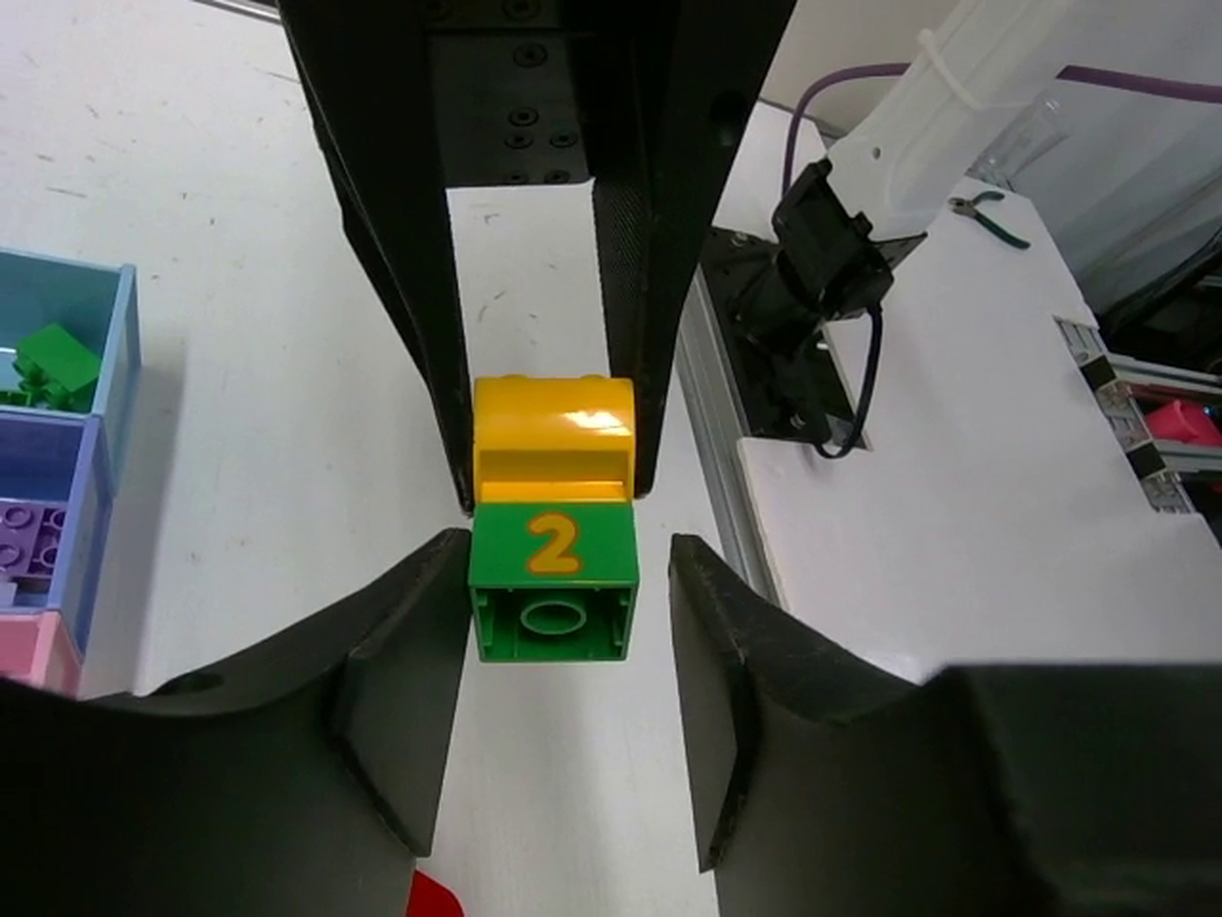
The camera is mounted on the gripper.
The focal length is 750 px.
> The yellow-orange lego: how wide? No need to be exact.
31 mm
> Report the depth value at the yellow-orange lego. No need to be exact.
147 mm
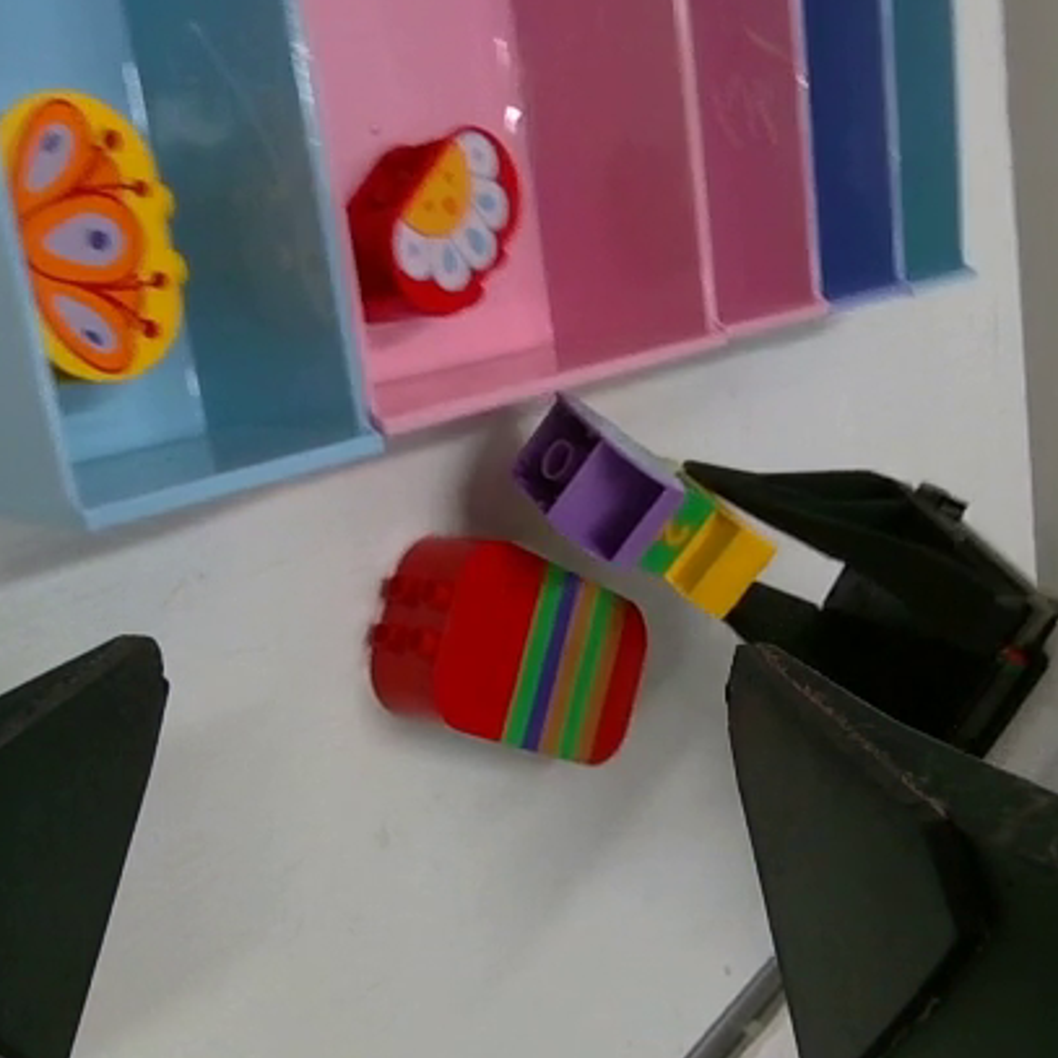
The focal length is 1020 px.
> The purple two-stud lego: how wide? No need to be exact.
36 mm
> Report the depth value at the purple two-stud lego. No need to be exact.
329 mm
